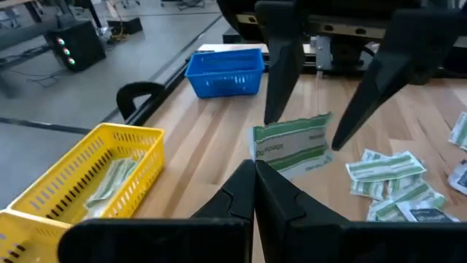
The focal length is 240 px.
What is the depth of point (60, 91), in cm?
252.9
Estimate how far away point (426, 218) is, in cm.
24.4
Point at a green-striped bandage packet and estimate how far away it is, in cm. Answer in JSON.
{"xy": [399, 166], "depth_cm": 30.2}
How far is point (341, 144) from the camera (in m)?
0.128
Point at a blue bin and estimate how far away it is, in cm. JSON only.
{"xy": [222, 73], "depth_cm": 45.0}
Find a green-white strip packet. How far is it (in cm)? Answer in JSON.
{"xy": [419, 193], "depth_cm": 27.1}
